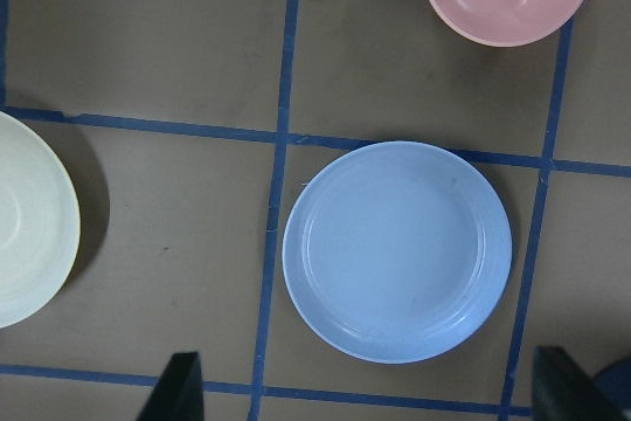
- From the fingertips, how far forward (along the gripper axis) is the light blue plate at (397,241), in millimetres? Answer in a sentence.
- Ignoring sideways offset, the light blue plate at (397,241) is ahead of the fingertips along the gripper's pointing direction by 331mm.
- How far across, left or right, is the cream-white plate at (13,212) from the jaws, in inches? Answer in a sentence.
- Compared with the fingertips, the cream-white plate at (13,212) sits off to the side by 11.2in to the left.
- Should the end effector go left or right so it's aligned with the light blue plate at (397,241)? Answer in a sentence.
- With the gripper as reference, the light blue plate at (397,241) sits to the right.
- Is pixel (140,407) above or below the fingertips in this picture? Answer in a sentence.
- In the picture, pixel (140,407) is below the fingertips.
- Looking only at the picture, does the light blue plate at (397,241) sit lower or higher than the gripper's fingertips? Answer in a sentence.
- The light blue plate at (397,241) is higher in the picture.
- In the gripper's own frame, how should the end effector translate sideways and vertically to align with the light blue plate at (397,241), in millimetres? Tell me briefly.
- Shift 54mm to the right and 48mm down.
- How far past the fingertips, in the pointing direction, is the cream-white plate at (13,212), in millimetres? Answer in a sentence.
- Looking down the gripper's axis, the fingertips are behind the cream-white plate at (13,212) by 315mm.
